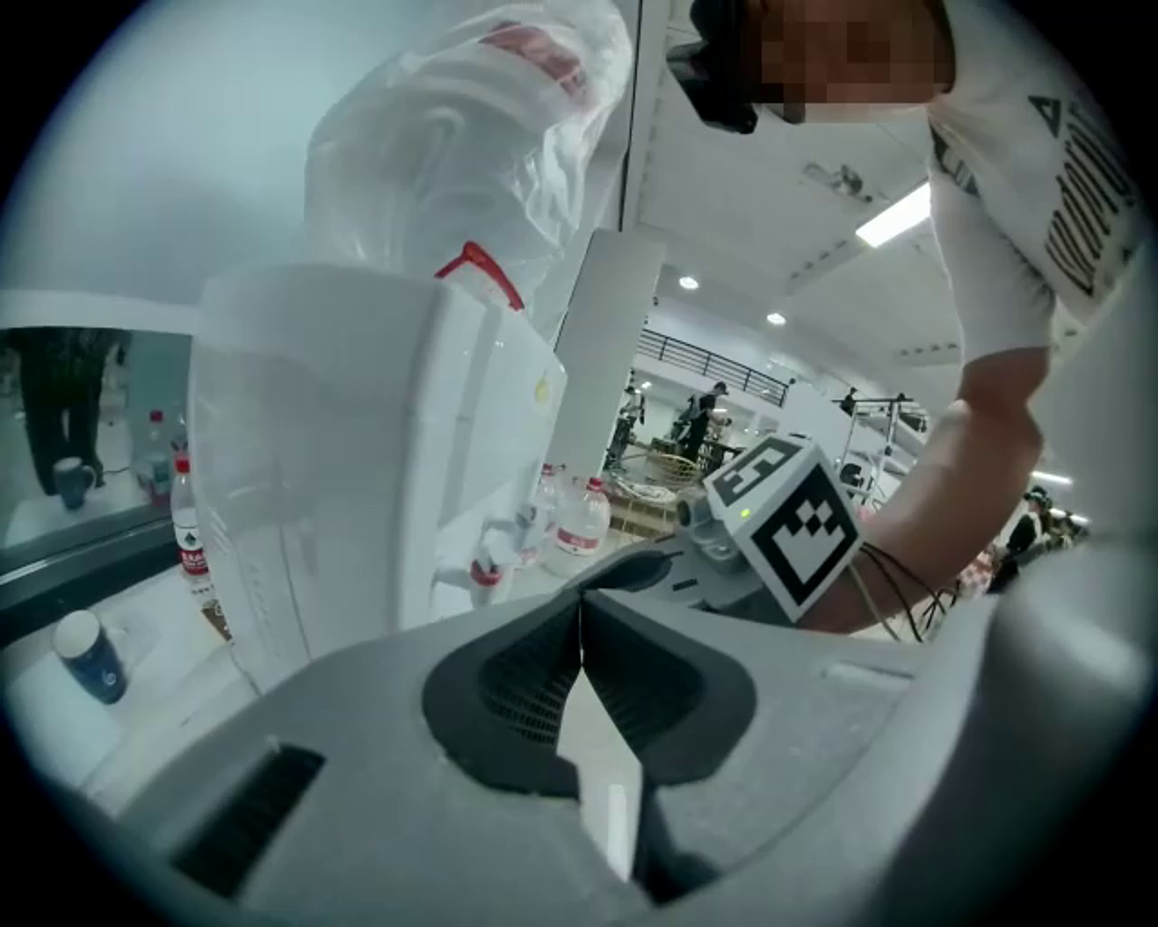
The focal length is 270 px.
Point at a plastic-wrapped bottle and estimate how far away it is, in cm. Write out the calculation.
Pixel: (585, 513)
Endpoints: (559, 521), (606, 534)
Size in the image = √((606 − 559)² + (534 − 521)²) = 49 px
Actual size ≈ 24.0 cm
Depth = focal length × actual size / size in the image = 270 × 24.0 / 49 = 132.2 cm
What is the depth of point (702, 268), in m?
2.447
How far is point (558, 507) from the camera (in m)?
1.325
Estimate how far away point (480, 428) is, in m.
0.132
